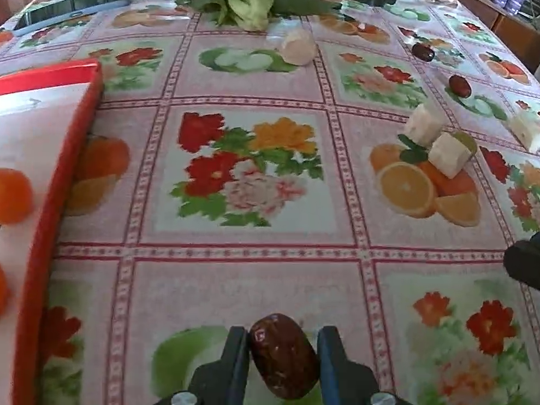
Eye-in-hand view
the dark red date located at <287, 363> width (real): 2.0 centimetres
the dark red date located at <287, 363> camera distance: 10.9 centimetres
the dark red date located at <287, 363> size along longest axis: 3.2 centimetres
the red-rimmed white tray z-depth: 18.9 centimetres
